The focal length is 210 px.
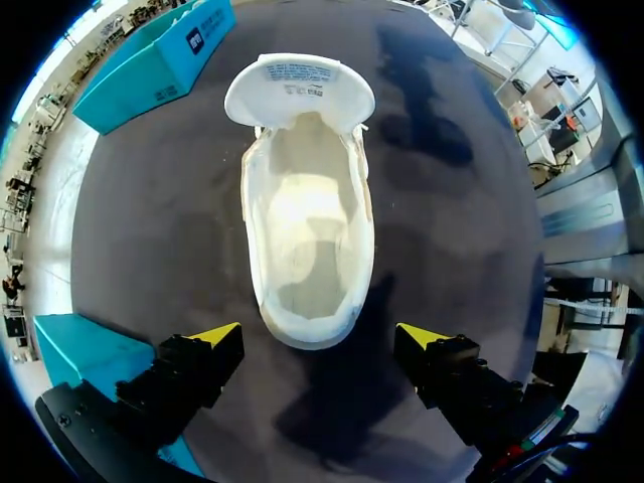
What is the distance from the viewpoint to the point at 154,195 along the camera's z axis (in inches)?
9.00

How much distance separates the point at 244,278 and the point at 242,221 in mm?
62

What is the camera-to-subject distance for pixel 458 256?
0.22 meters

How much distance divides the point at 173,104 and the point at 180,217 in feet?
0.79

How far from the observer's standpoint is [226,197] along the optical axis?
228mm

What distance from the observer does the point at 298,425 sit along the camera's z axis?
195 millimetres

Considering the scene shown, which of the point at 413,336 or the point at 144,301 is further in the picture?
the point at 144,301

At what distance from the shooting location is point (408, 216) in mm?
228

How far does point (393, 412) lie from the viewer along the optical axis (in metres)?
0.20

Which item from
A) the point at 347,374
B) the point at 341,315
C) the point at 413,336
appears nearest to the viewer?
the point at 413,336

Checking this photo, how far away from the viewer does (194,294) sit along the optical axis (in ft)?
0.70

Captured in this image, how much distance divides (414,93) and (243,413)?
20.77 inches

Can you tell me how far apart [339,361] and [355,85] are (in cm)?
23.8

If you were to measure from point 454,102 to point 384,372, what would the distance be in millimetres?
436

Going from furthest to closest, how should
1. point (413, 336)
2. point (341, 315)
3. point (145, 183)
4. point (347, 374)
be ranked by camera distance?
point (145, 183) > point (347, 374) > point (341, 315) > point (413, 336)

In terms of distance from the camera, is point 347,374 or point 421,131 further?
point 421,131

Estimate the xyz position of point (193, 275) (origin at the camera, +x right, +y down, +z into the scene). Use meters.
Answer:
(-0.149, 0.034, 0.217)

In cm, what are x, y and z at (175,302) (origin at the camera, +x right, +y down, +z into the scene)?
(-17.9, 6.9, 21.2)

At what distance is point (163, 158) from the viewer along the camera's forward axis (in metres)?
0.24

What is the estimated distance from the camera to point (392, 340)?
0.21m

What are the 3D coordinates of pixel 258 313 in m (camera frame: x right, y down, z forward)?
(-0.067, 0.072, 0.213)

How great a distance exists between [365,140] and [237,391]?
349 mm
